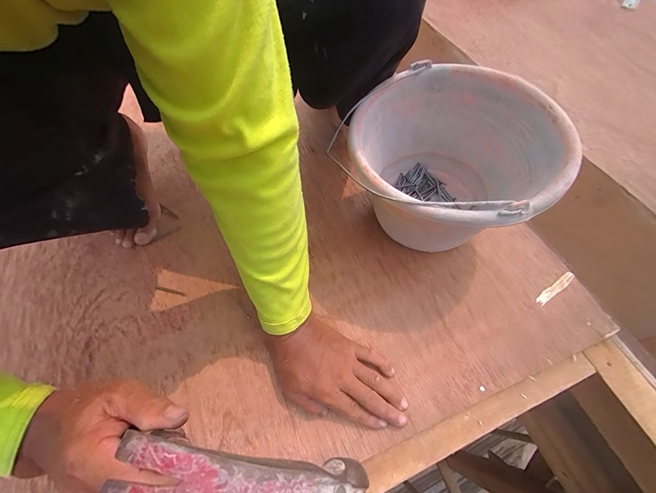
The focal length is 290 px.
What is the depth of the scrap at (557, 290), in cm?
39.6
